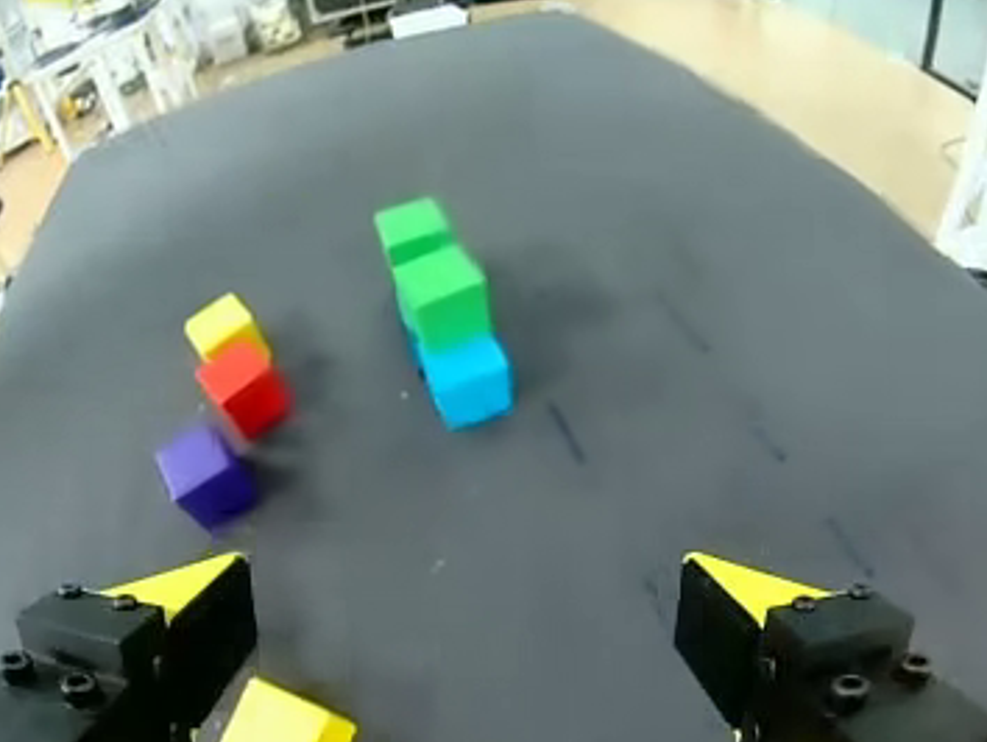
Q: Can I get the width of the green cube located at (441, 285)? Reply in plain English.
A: The green cube located at (441, 285) has a width of 1.3 inches.
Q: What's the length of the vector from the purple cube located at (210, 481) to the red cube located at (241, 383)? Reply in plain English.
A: The straight-line distance between the purple cube located at (210, 481) and the red cube located at (241, 383) is 2.0 inches.
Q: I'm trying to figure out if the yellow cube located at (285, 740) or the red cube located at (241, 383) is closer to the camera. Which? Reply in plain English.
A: Of the red cube located at (241, 383) and the yellow cube located at (285, 740), the one nearer the lens is the yellow cube.
